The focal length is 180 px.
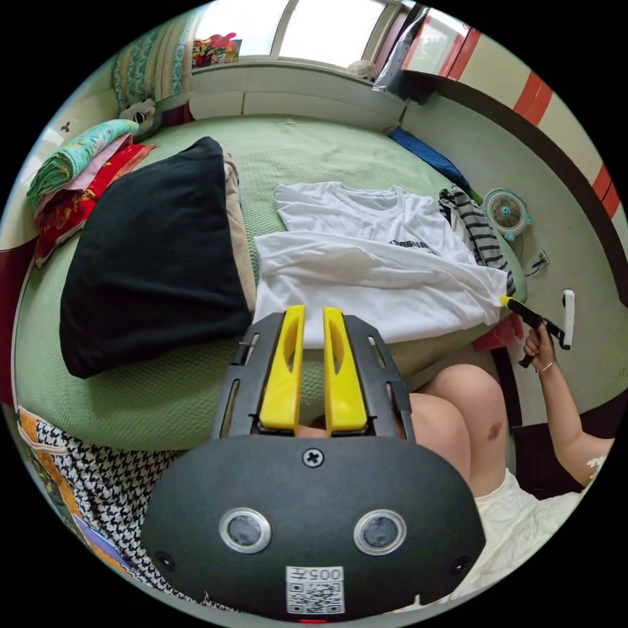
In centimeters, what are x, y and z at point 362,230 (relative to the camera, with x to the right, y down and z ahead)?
(8.3, -15.9, 30.4)

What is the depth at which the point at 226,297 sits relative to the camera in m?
0.179

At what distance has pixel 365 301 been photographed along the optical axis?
248 millimetres

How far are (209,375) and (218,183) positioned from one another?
0.803 feet

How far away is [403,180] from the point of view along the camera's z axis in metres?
0.467

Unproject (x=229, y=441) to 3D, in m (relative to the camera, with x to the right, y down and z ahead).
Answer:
(-0.029, 0.040, 0.048)

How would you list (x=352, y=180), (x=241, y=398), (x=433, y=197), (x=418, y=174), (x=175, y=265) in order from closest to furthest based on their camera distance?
(x=241, y=398), (x=175, y=265), (x=352, y=180), (x=433, y=197), (x=418, y=174)

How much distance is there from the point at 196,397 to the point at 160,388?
48 millimetres

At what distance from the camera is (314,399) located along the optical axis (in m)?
0.210

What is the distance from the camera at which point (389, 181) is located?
0.431 m

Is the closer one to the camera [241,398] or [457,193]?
[241,398]

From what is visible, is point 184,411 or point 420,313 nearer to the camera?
point 184,411

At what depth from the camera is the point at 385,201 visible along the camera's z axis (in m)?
0.359

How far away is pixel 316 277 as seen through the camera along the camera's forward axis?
24.0cm

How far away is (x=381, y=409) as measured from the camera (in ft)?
0.215

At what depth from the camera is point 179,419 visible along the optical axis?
159mm

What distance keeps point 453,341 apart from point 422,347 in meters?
0.100

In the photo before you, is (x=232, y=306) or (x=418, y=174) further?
(x=418, y=174)

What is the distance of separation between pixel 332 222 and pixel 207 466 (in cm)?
33.7

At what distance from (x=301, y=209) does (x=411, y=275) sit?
0.214m

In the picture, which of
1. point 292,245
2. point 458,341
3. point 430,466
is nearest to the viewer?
point 430,466

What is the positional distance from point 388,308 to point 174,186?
1.126 ft

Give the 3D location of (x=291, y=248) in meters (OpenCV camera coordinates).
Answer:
(-0.034, -0.093, 0.232)
